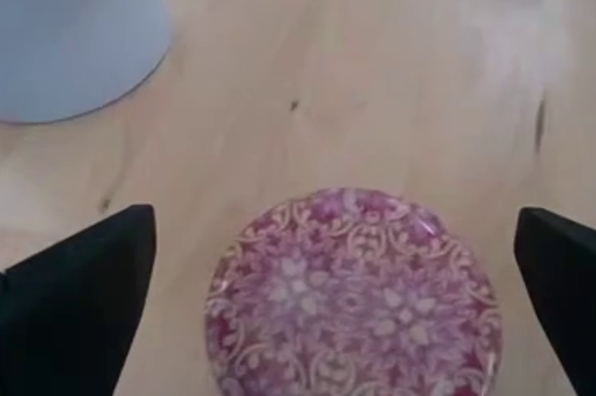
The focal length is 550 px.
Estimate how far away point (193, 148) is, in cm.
19.6
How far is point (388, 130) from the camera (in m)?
0.20
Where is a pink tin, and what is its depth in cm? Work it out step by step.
Pixel: (353, 314)
Edge pixels: (205, 315), (499, 315)
Size in the image = 499 - 205 = 294 px
True size: about 6.0 cm
Distance = focal length * true size / size in the image = 550 * 6.0 / 294 = 11.2 cm
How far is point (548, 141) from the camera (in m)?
0.19
